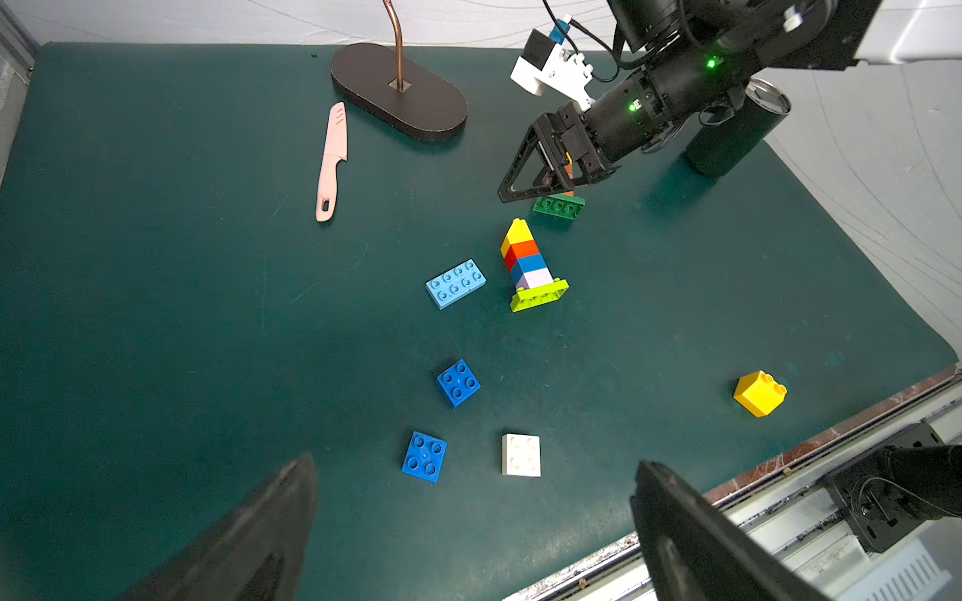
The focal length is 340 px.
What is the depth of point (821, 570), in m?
0.328
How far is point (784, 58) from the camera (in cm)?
22.2
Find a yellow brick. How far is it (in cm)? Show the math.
Pixel: (759, 393)
Edge pixels: (746, 408), (772, 377)
Apparent size = sqrt((772 - 746)**2 + (408 - 377)**2) = 40 px
Actual size ~ 4.2 cm
Distance = focal length * actual size / apparent size = 340 * 4.2 / 40 = 35.7 cm
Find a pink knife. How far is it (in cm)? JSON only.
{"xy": [335, 146], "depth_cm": 44.3}
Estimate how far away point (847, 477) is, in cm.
36.4
